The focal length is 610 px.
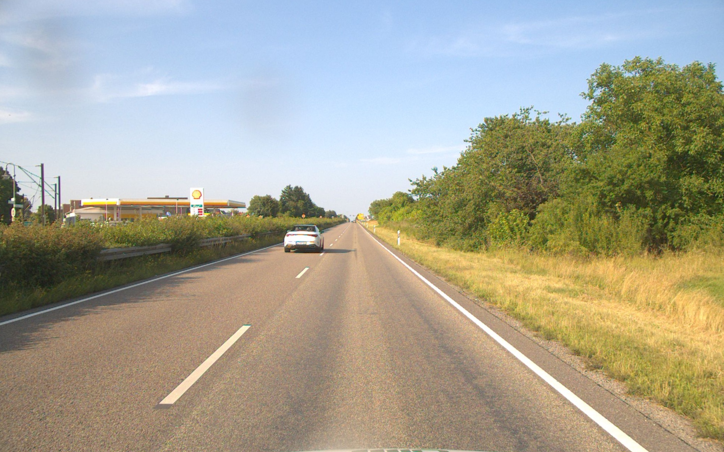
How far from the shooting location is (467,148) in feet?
152

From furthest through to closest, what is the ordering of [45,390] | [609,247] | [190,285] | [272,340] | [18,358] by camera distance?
1. [609,247]
2. [190,285]
3. [272,340]
4. [18,358]
5. [45,390]

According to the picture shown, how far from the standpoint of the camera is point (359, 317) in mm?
9997

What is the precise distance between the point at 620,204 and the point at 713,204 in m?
5.35

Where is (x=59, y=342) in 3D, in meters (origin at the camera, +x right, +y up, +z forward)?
(-3.87, -1.42, 7.86)

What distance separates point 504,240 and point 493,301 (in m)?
19.8

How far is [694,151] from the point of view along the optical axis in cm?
3069

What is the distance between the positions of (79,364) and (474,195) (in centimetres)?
3645

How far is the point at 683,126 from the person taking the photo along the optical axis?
3242 cm

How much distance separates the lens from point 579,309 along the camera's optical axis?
10.9m

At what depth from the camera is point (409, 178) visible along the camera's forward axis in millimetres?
49015

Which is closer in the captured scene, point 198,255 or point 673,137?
point 198,255

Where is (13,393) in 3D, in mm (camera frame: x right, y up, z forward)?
(-3095, -1420, 5470)

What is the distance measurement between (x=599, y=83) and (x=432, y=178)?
17.9 meters

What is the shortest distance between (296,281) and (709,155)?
24763 mm

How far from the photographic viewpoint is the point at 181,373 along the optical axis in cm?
618

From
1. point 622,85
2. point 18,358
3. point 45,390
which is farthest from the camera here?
point 622,85

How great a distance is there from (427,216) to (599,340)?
41.9 metres

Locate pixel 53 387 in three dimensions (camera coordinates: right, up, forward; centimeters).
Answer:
(-286, -142, 570)

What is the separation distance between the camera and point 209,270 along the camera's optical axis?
19313 millimetres

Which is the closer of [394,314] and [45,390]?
[45,390]

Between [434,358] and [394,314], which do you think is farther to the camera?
[394,314]

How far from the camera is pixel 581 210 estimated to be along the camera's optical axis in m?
28.2
